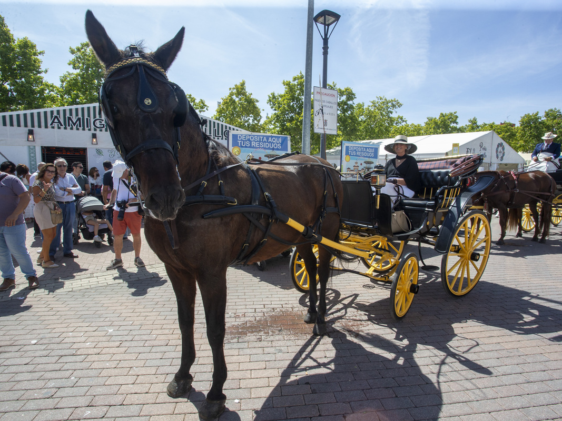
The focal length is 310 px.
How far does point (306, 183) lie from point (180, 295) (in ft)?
5.35

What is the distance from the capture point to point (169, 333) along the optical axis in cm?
351

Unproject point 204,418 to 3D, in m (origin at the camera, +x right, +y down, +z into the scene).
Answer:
(-0.56, 1.51, 2.27)

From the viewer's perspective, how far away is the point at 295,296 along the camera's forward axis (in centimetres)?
469

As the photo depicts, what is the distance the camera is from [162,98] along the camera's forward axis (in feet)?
5.89

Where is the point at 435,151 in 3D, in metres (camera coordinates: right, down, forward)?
(8.39, -3.18, 16.75)

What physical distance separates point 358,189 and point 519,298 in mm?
2956

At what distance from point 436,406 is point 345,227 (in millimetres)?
2674

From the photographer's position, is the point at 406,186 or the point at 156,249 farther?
the point at 406,186

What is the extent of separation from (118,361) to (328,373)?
77.4 inches

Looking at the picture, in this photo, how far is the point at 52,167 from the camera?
6213mm

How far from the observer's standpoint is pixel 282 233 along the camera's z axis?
2817mm

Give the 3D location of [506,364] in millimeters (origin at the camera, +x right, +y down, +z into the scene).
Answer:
(2133, 1457, 2910)

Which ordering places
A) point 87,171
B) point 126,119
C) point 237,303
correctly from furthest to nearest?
point 87,171 > point 237,303 > point 126,119

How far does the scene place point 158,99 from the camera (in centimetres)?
176

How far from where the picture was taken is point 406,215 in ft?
15.4

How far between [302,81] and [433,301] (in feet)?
79.4

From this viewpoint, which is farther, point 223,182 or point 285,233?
point 285,233

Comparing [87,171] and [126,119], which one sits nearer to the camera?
[126,119]

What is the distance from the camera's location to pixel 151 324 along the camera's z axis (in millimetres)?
3737

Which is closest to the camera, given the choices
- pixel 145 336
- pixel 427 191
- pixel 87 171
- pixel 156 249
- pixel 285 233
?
pixel 156 249

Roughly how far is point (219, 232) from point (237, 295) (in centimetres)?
274

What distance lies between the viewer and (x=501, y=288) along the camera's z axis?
16.5 ft
